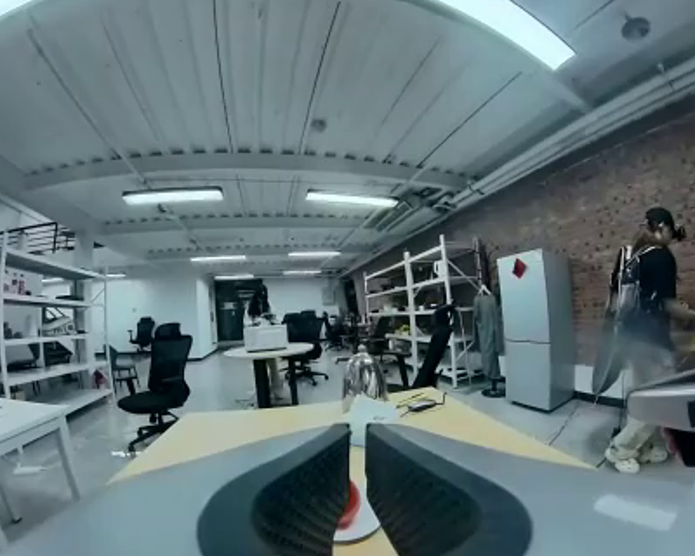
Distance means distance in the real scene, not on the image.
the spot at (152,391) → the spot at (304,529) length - 10 ft.
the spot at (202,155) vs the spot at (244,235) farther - The spot at (244,235).
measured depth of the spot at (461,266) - 12 ft.
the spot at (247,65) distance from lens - 5 ft.
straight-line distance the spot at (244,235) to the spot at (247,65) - 12 ft.
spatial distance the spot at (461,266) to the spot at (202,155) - 12 ft.
